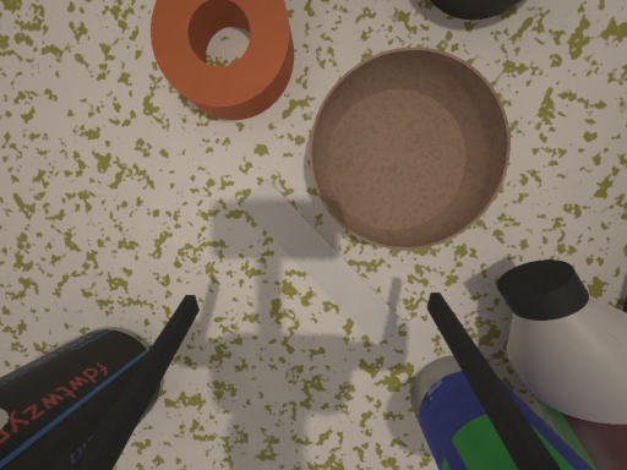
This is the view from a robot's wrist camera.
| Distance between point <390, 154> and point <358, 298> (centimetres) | 8.5 |
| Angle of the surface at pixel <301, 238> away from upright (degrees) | 90 |
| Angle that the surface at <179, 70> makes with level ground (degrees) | 0 |
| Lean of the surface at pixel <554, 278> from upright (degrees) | 0 |
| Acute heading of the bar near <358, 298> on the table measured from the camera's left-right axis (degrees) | 46 |
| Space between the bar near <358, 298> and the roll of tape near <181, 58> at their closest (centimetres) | 3.7 |
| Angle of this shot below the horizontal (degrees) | 84 |
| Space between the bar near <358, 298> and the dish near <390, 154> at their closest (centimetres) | 1.7 |
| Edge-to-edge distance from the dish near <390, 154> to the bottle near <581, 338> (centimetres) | 3.6 |
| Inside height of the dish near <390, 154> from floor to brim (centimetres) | 2.2 |
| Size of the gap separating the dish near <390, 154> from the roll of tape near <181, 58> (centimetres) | 2.9 |
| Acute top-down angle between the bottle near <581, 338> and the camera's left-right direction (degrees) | 56 |
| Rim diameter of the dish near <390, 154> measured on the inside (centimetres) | 9.1 |
